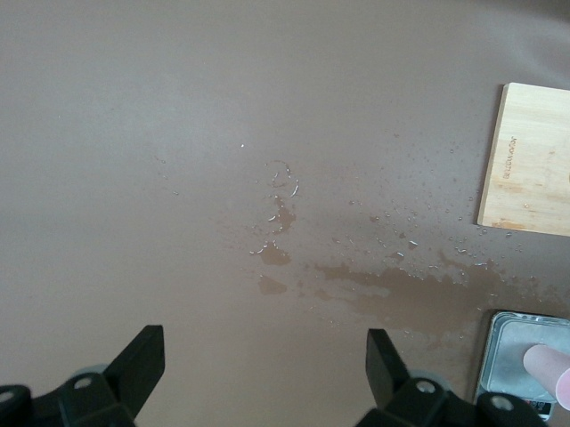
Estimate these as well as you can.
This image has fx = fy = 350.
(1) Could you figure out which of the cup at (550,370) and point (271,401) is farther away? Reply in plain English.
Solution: Of the two, the cup at (550,370) and point (271,401), the farther is point (271,401).
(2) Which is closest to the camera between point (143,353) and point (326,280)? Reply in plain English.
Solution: Looking at point (143,353) and point (326,280), what sits nearer the lens is point (143,353).
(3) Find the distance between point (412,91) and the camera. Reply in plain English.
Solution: From the lens, point (412,91) is about 57.1 centimetres away.
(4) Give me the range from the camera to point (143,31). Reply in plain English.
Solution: Measured from the camera, point (143,31) is 54.7 centimetres away.
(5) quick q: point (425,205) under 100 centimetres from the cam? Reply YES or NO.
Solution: YES
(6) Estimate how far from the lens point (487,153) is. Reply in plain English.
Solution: The depth of point (487,153) is 58.7 centimetres.
